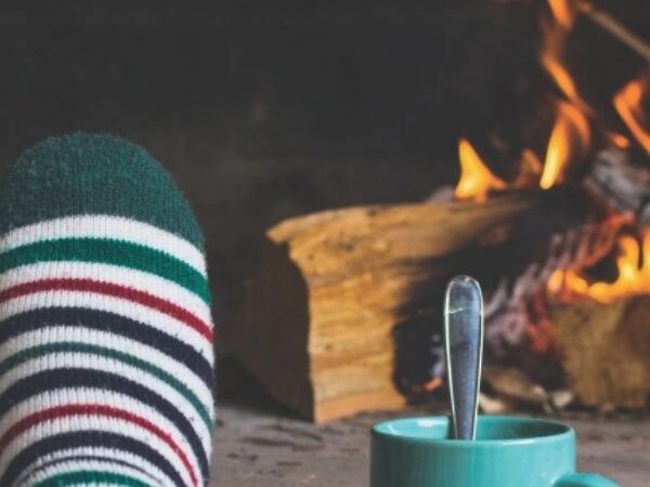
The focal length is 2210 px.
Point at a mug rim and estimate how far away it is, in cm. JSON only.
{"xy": [465, 444], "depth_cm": 90.6}
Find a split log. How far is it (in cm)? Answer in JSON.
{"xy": [348, 299], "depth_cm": 146.0}
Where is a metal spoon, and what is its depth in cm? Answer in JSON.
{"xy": [464, 352], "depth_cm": 93.7}
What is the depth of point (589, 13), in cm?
168.5
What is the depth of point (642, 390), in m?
1.461
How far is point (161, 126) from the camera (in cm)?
173.1
